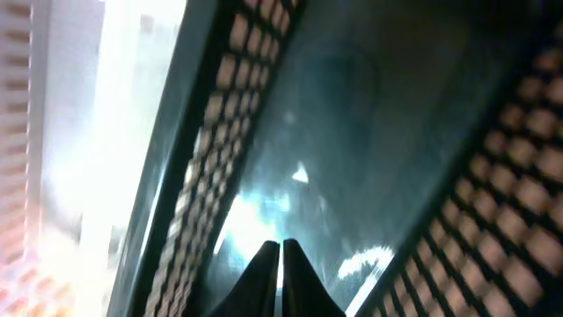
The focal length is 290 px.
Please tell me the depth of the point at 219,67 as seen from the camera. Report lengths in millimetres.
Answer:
82
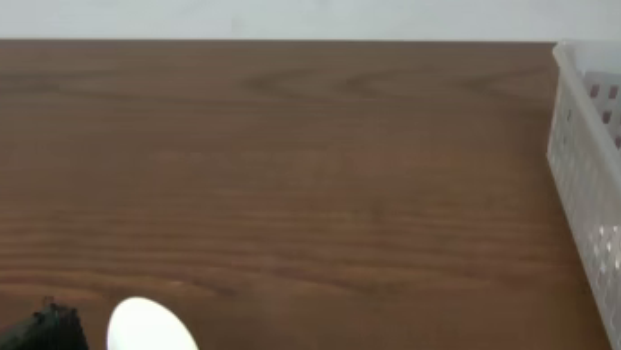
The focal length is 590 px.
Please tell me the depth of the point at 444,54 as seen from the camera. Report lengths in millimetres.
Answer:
580
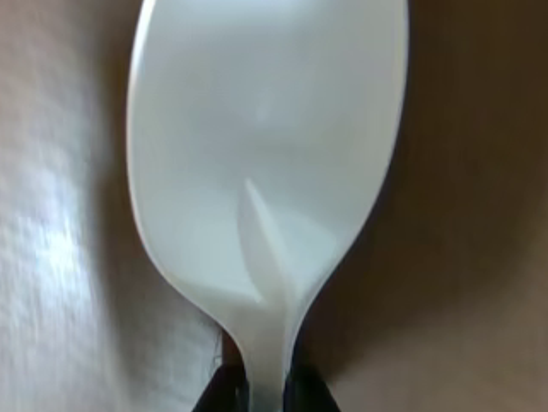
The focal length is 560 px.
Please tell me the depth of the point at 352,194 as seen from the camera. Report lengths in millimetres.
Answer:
81
